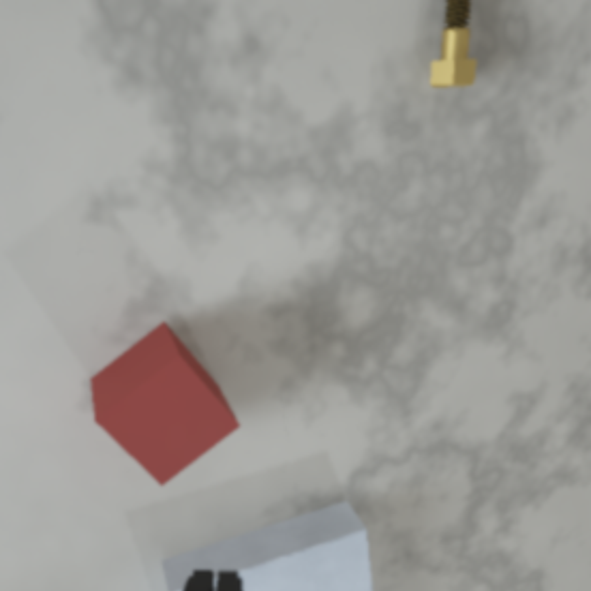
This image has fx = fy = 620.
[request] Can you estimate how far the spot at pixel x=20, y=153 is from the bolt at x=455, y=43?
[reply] 0.158m
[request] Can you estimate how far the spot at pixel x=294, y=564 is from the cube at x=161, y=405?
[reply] 0.114m
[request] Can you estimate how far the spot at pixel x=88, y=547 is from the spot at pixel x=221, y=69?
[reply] 0.207m
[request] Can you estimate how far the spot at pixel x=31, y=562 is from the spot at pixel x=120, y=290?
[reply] 0.133m
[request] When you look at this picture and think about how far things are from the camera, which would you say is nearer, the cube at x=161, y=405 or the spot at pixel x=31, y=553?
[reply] the cube at x=161, y=405
